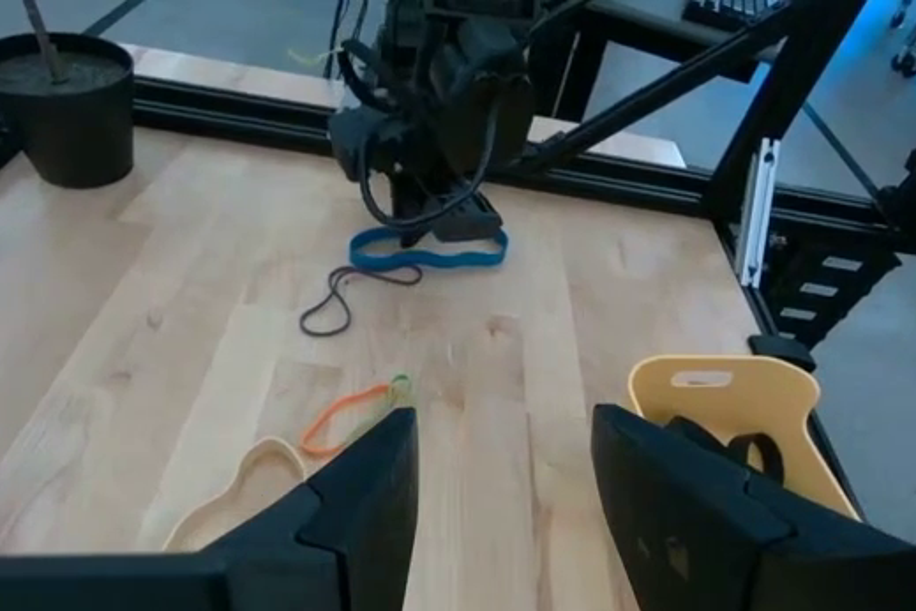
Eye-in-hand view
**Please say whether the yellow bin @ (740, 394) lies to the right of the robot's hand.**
Yep

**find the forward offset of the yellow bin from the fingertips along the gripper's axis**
About 26.5 cm

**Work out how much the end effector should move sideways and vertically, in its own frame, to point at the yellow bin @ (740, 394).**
Right by 19.5 cm, down by 12.9 cm

